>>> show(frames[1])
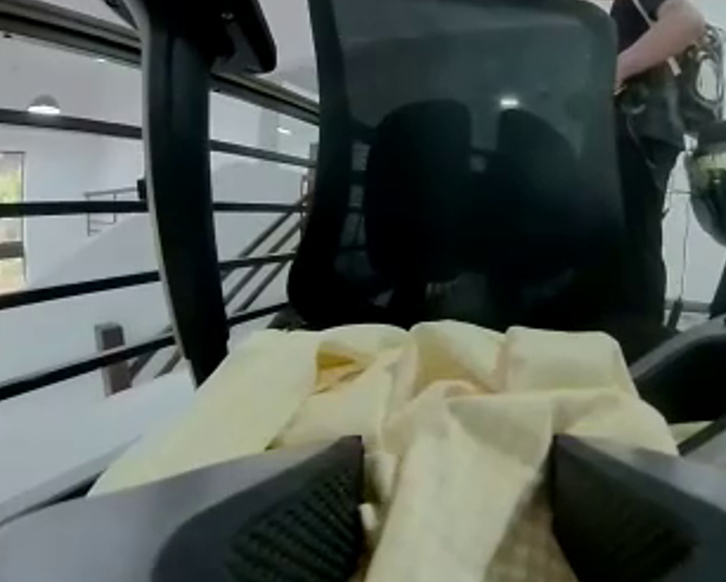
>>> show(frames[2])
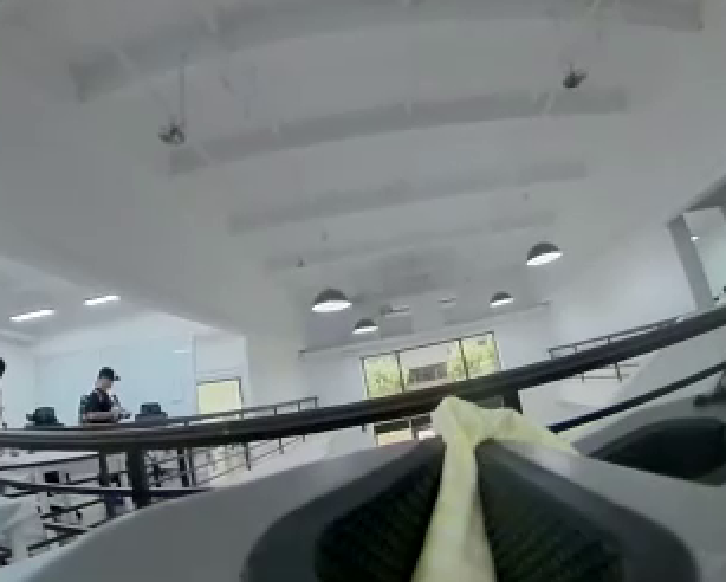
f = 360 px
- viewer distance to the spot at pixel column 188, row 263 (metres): 4.50
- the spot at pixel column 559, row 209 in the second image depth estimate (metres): 5.68
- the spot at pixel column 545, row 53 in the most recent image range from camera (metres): 2.69
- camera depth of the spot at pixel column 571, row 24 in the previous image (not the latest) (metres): 0.43
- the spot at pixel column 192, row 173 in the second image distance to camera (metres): 4.10
